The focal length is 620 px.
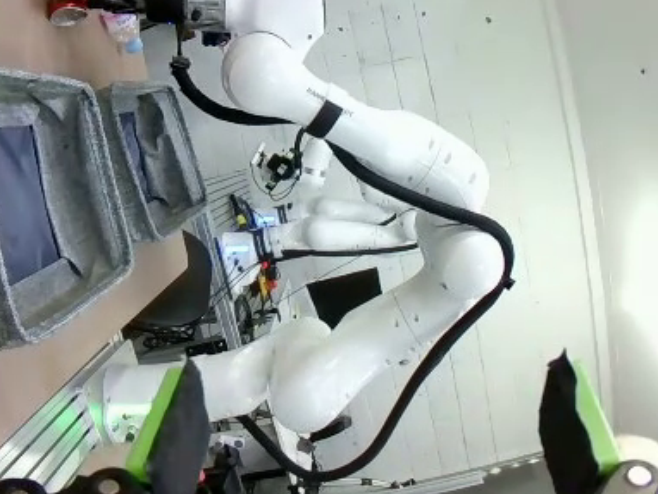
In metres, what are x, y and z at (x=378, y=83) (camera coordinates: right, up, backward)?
(0.277, 0.923, -3.449)

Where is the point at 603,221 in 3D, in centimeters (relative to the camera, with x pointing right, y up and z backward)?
(154.9, 13.3, -330.4)

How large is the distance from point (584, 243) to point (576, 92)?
0.905 meters

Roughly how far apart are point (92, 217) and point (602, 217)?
3.204 m

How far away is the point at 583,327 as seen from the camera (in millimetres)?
3640

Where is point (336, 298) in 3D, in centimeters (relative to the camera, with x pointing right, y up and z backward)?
(3.7, -24.7, -298.6)

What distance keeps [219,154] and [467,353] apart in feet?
6.262

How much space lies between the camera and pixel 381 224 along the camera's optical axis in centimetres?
231.3

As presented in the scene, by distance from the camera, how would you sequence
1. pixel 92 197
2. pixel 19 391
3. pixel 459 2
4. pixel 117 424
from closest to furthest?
1. pixel 19 391
2. pixel 92 197
3. pixel 117 424
4. pixel 459 2

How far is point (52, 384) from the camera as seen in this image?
23.72 inches

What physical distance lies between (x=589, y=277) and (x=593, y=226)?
32.9 centimetres

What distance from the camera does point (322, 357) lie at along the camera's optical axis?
930 millimetres

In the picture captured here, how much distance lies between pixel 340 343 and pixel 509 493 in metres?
3.417

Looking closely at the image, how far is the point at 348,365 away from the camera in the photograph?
911 millimetres

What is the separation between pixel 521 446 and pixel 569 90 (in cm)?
227.9

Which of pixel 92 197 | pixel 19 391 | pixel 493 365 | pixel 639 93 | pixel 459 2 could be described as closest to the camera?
pixel 19 391

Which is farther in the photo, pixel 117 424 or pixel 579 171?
pixel 579 171

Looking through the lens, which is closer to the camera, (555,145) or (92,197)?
(92,197)

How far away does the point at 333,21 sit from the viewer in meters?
3.397

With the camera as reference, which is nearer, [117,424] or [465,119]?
[117,424]

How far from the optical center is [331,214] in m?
2.300

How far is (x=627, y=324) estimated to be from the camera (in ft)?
10.579

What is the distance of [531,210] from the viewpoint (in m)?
3.534
